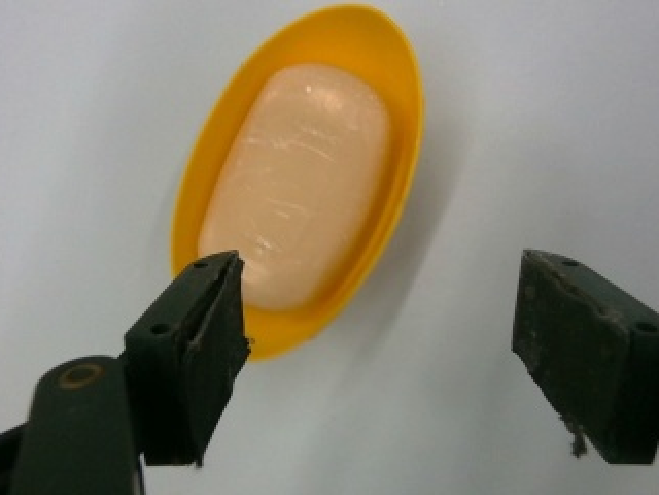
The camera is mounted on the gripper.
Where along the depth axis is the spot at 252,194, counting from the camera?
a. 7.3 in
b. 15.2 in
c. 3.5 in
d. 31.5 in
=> a
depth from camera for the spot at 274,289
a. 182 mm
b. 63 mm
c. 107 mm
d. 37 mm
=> a
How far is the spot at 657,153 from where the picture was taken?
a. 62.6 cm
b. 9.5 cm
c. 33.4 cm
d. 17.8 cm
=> d
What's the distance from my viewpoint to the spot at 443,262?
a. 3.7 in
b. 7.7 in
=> b
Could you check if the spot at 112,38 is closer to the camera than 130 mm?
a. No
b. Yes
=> a
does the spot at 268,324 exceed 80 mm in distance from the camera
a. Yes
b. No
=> a
